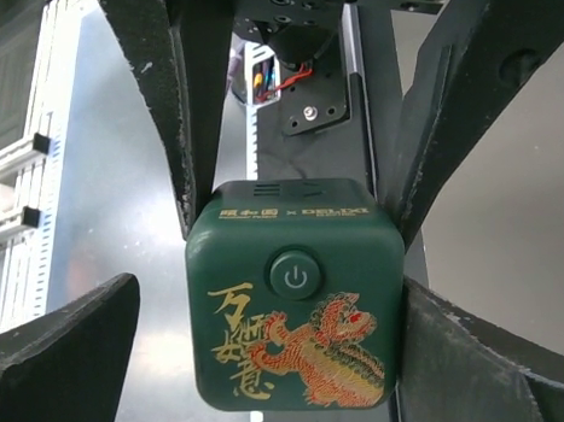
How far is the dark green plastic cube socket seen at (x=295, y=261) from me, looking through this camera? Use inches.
4.6 inches
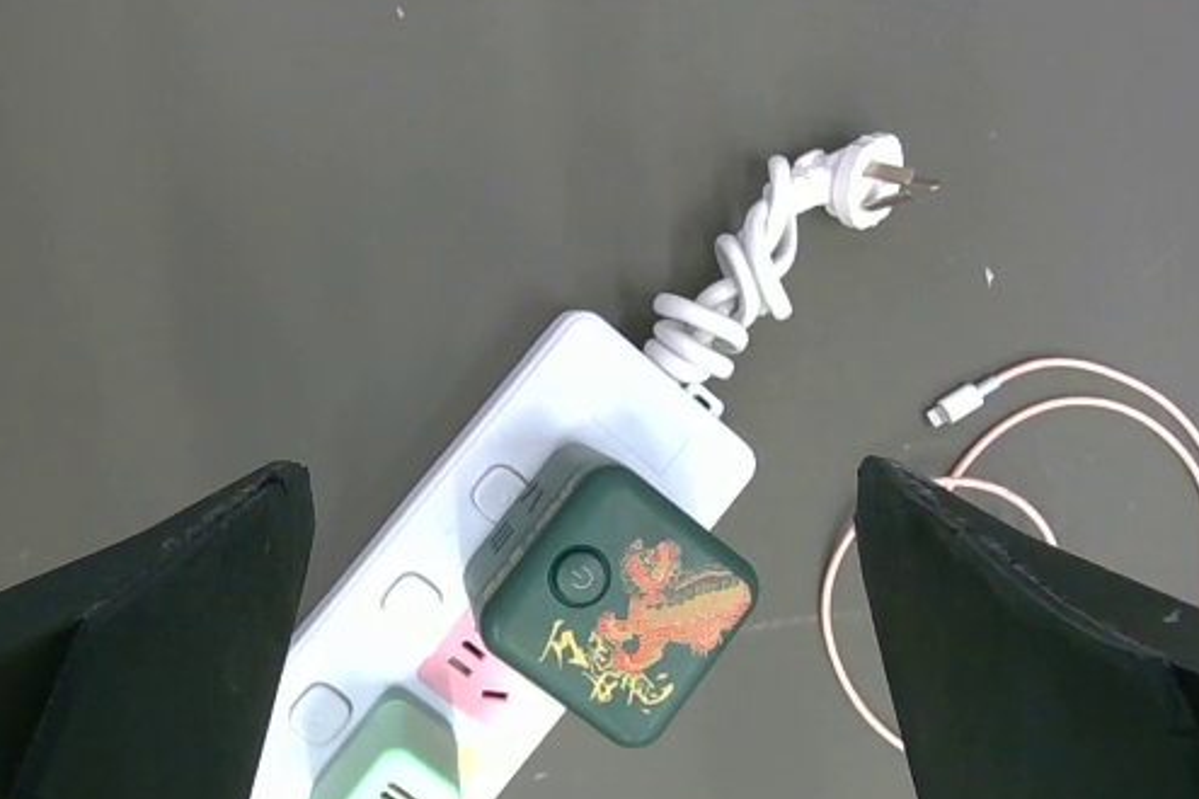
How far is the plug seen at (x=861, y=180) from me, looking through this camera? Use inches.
12.2 inches
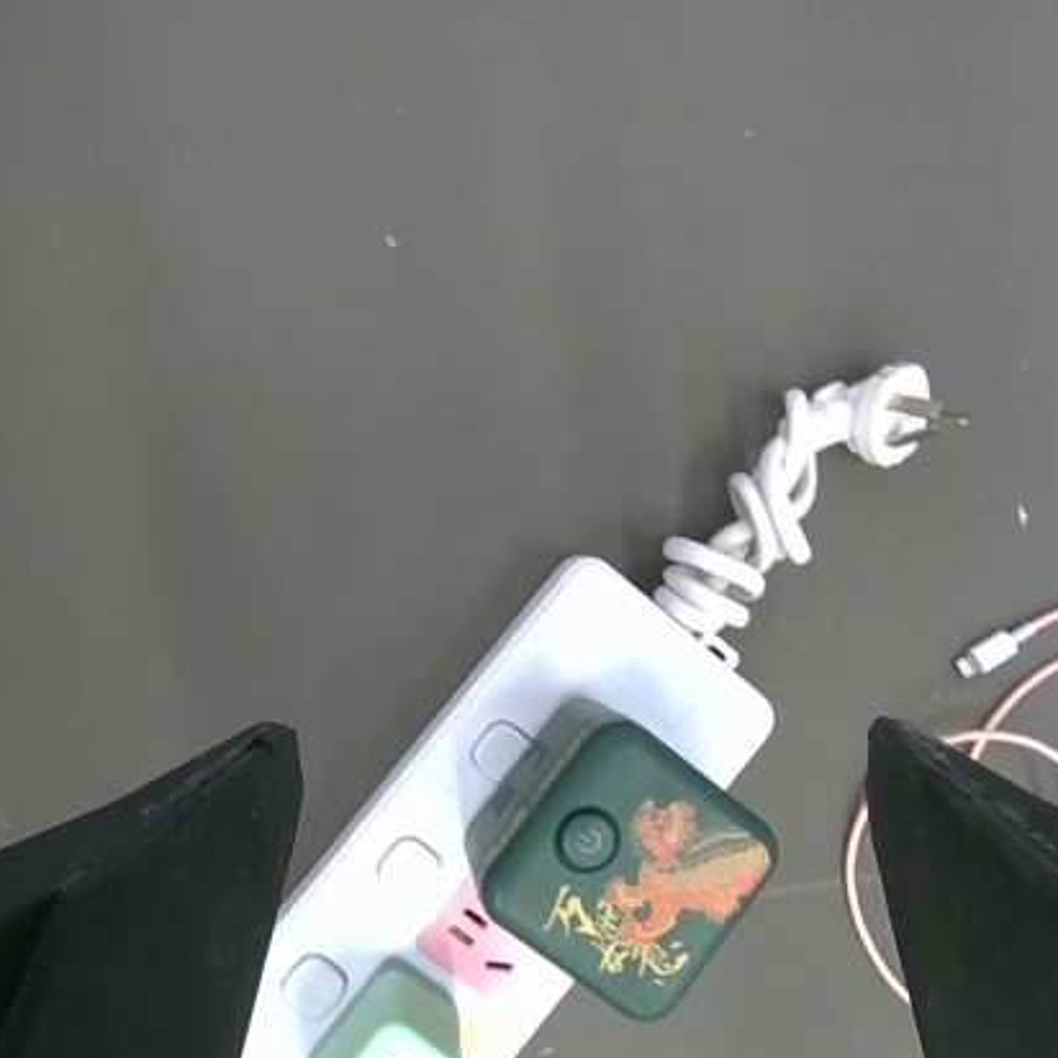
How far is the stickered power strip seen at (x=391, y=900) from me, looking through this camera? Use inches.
11.0 inches
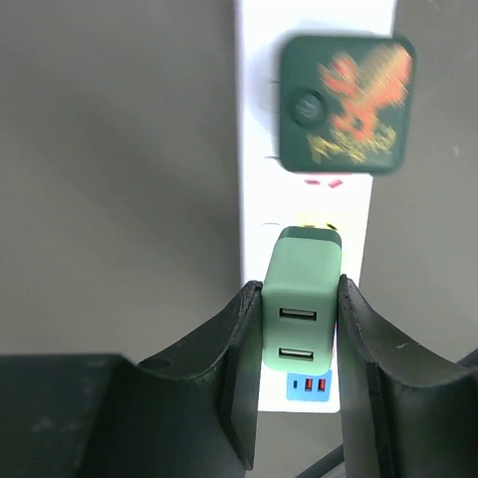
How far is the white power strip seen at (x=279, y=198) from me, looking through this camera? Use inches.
9.4 inches
